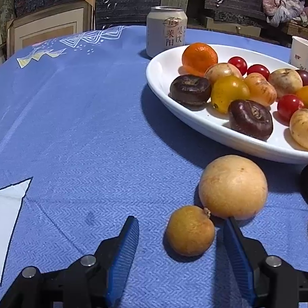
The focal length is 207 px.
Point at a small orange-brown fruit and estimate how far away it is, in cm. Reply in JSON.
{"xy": [190, 231], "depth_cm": 10.4}
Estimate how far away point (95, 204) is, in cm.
13.5
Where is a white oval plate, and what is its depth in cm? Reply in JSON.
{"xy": [170, 73], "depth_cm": 23.1}
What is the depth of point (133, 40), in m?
0.353
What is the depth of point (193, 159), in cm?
16.8
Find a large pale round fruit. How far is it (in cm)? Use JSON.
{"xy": [233, 192], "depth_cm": 11.4}
